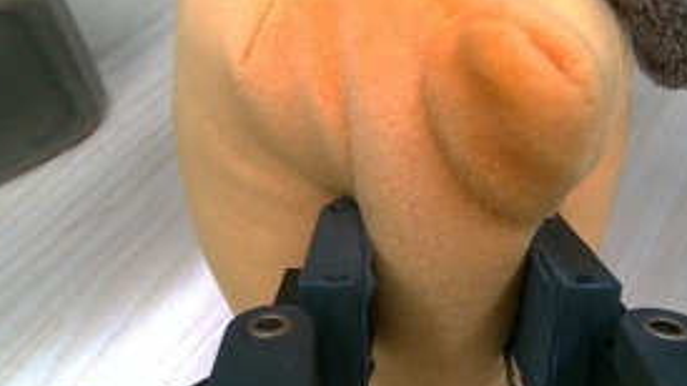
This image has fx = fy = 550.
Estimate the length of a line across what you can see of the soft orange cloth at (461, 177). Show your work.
Real size ≈ 9.3 cm
Endpoints: (184, 177), (618, 177)
Size in pixels = 618 - 184 = 434 px
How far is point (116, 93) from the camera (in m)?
0.253
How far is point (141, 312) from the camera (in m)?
0.196
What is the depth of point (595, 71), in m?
0.070
